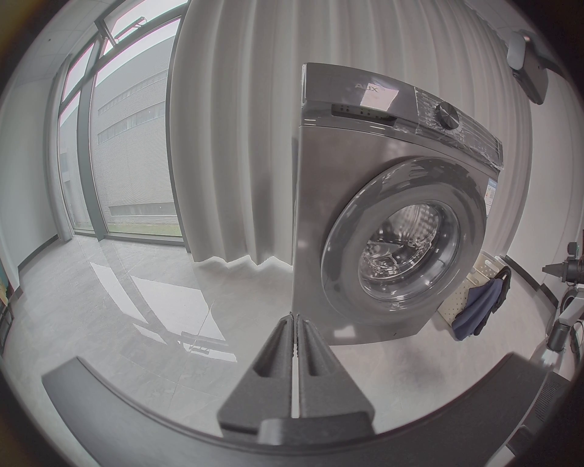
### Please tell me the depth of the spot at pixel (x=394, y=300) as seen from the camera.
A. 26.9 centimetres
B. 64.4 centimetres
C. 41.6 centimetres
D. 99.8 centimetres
C

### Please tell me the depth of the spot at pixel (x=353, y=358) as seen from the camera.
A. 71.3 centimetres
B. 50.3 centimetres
B

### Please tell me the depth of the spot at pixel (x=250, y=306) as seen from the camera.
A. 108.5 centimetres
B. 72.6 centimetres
B

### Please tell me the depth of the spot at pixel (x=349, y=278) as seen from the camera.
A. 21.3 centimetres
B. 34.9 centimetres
B

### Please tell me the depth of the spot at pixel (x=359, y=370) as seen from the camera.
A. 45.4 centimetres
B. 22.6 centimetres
A

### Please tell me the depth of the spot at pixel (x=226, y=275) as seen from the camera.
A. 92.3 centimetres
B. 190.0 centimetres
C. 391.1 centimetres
A

